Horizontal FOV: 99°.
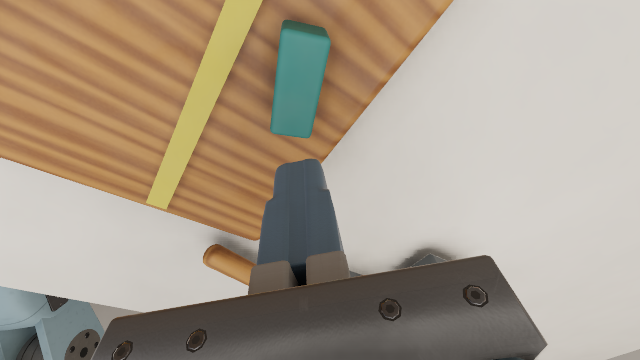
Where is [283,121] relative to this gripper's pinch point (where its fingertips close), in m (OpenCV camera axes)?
(-0.015, -0.041, 0.033)

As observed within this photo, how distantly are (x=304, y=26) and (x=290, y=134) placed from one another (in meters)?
0.06

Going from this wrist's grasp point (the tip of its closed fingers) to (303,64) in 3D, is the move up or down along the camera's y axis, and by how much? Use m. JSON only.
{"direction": "up", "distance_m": 0.066}

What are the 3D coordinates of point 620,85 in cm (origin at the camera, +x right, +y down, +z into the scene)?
(24.2, -7.6, 22.0)

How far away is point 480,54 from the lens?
197mm

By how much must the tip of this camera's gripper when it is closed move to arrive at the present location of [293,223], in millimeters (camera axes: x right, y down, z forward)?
(-2, 9, -40)

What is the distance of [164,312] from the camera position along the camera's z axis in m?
0.07

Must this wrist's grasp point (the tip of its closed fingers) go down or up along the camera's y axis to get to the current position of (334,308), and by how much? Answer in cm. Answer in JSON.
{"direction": "down", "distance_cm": 2.3}

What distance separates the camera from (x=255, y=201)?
9.51 inches

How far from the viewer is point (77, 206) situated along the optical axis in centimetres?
25.9

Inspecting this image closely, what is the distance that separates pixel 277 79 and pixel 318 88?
0.02 m

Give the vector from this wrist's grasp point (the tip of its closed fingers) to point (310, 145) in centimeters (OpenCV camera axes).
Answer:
(-0.1, -3.2, 7.8)

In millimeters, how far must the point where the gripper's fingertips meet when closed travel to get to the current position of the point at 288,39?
76

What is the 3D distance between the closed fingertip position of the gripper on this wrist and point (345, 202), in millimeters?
155

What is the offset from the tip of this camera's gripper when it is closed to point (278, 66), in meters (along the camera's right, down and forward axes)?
(-0.015, -0.065, 0.013)

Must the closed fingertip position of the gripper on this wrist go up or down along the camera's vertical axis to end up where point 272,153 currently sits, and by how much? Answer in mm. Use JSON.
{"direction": "up", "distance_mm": 26}

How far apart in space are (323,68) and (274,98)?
3.2 centimetres

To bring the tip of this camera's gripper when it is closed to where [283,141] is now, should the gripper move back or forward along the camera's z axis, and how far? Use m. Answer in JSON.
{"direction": "forward", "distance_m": 0.074}

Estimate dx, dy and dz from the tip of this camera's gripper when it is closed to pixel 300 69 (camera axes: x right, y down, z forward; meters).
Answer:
(-0.004, -0.064, 0.014)

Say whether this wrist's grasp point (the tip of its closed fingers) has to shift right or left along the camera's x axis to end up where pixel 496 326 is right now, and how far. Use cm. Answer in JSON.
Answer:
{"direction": "right", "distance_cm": 4.0}
